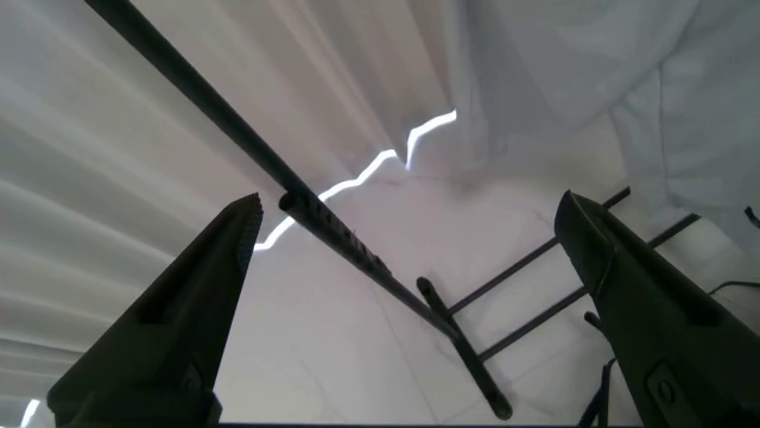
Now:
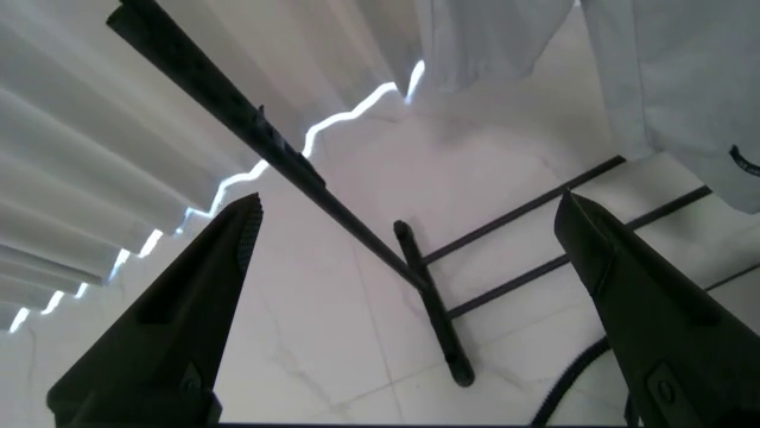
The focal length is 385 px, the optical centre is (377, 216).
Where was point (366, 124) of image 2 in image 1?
[371, 189]
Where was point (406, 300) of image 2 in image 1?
[439, 349]
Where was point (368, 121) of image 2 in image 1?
[373, 187]
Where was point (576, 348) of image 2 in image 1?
[593, 374]
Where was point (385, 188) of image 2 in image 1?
[400, 247]
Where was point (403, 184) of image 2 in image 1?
[417, 242]
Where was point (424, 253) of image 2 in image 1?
[448, 305]
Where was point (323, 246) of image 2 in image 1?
[351, 306]
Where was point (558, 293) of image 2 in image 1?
[574, 326]
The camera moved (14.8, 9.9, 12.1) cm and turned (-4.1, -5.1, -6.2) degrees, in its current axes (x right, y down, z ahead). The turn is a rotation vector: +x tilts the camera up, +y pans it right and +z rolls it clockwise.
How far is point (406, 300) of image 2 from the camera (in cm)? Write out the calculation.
Same point in image 1: (439, 349)
Lens distortion: small
Without the rotation = (439, 349) rotated by (4.1, 5.1, 6.2) degrees = (460, 328)
Parallax in x = 460 − 406 = 54 px
Pixels from centre = 460 − 377 = 83 px
Depth = (focal length × move right − pixels from centre × move ahead) ÷ parallax = (385 × 14.8 − 83 × 12.1) ÷ 54 = (5698 − 1004.3) ÷ 54 = 4693.7 ÷ 54 = 86.9 cm
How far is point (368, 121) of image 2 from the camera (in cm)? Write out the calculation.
Same point in image 1: (373, 187)
Lens distortion: small
Without the rotation = (373, 187) rotated by (4.1, 5.1, 6.2) degrees = (412, 161)
Parallax in x = 412 − 368 = 44 px
Pixels from centre = 412 − 377 = 35 px
Depth = (focal length × move right − pixels from centre × move ahead) ÷ parallax = (385 × 14.8 − 35 × 12.1) ÷ 44 = (5698 − 423.5) ÷ 44 = 5274.5 ÷ 44 = 119.9 cm
